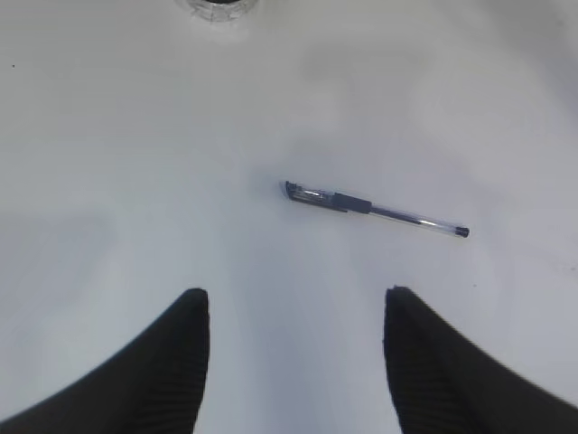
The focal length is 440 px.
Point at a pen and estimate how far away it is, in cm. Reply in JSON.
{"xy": [320, 198], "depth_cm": 33.5}
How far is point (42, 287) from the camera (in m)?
0.293
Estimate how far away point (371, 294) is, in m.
0.331
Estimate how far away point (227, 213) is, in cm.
32.5
